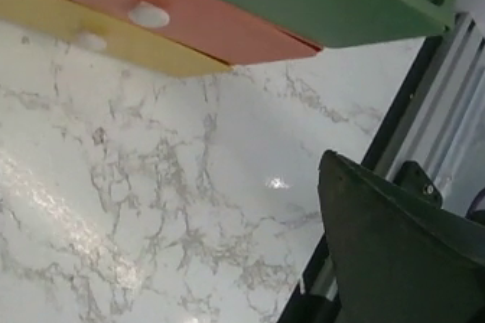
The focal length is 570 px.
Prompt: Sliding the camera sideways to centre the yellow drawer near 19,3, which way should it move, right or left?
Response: Left.

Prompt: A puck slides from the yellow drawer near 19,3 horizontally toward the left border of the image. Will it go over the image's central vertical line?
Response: No.

